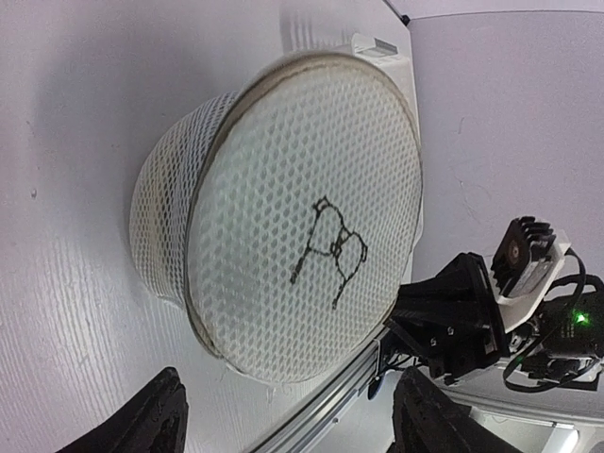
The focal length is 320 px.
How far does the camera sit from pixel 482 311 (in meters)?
0.203

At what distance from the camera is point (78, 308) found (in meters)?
0.177

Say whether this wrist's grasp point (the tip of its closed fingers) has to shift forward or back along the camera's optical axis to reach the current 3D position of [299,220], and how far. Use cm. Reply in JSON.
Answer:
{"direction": "forward", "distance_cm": 3.3}

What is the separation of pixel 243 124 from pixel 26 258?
0.534 ft

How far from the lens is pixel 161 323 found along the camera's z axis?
0.765 ft

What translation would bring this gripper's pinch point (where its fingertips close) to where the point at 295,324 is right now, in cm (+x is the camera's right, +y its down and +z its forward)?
(0.2, -0.9, 4.1)

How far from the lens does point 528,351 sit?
0.222m

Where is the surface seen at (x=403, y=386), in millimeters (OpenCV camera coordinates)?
(35, 52, 89)

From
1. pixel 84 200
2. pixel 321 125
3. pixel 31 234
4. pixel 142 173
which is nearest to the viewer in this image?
pixel 321 125

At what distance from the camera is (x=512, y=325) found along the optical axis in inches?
7.61

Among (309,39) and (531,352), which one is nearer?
(531,352)

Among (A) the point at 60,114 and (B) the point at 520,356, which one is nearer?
(A) the point at 60,114

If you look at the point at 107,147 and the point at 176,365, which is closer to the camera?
the point at 107,147

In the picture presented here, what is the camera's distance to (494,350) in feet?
0.624

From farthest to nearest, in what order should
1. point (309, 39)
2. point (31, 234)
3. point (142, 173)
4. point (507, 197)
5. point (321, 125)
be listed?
point (507, 197) → point (309, 39) → point (142, 173) → point (31, 234) → point (321, 125)

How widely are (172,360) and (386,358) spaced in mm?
522

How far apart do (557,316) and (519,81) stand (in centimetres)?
65.8

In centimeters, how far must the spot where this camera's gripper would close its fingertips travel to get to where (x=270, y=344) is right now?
3.2

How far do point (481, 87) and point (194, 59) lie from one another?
28.09 inches

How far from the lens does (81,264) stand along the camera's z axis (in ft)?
0.587

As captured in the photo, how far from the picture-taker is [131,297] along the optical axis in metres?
0.210

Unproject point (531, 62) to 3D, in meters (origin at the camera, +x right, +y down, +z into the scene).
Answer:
(0.571, -0.382, 0.562)

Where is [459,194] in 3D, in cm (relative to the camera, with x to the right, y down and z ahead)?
(41.3, -6.7, 73.5)

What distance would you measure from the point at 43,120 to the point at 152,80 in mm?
87

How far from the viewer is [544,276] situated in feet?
0.540

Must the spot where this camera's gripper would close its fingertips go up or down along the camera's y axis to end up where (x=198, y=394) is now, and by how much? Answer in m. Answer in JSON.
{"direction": "down", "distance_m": 0.110}

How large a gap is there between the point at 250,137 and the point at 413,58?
82.9 cm
